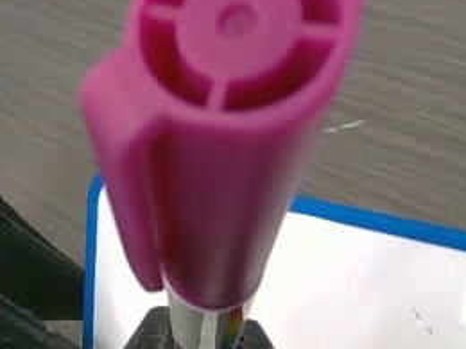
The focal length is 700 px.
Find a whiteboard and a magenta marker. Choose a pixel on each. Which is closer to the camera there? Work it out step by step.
Whiteboard: pixel (440, 337), depth ≈ 23.1 cm
Magenta marker: pixel (208, 104), depth ≈ 5.1 cm
Comparison: 5.1 < 23.1
Closer to the camera: magenta marker
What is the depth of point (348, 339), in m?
0.25
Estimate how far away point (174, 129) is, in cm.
5.2
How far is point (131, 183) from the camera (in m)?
0.06
